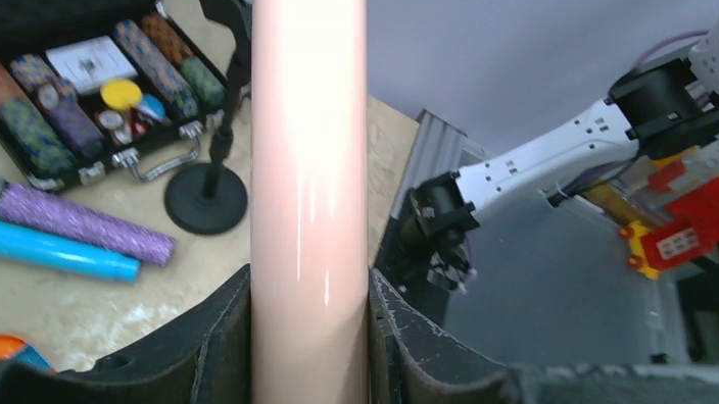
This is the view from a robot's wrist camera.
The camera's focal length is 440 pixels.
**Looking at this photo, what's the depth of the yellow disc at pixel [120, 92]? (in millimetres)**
approx. 600mm

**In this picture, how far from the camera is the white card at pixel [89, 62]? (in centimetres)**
approx. 60.3cm

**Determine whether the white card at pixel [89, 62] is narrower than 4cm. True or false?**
false

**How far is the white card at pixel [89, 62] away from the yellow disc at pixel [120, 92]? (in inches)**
approx. 2.4in

